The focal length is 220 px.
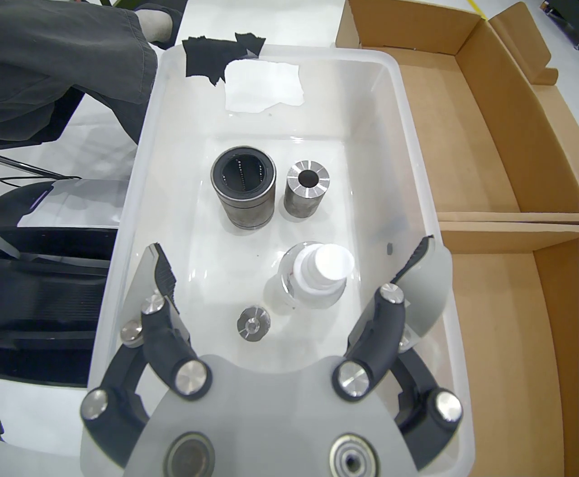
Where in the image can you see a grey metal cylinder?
(307, 187)

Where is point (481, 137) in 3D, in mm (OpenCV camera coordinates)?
(273, -126, 277)

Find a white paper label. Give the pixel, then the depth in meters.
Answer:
(262, 86), 0.201 meters

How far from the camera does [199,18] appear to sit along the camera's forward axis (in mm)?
335

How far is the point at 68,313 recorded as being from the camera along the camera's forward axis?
1.488 feet

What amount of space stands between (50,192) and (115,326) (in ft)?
1.975

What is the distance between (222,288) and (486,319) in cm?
27.0

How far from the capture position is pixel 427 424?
2.28 inches

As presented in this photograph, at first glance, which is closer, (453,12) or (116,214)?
(453,12)

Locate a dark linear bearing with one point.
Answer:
[243,189]

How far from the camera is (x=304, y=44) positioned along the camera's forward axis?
0.324 meters

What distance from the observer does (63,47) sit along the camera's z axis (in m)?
0.245

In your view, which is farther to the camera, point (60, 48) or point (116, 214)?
point (116, 214)

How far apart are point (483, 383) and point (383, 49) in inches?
17.77

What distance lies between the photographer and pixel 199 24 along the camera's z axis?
0.331 meters

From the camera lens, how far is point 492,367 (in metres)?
0.193

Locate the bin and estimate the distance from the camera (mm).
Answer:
(407, 130), 154 mm

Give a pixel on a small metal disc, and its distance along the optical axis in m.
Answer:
[252, 325], 0.155 m

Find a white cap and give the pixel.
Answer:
(319,275)

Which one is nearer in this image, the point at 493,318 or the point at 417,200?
the point at 417,200

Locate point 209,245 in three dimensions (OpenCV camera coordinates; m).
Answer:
(-0.075, 0.016, 0.222)

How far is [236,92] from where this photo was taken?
0.682 feet

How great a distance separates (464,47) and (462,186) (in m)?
0.253
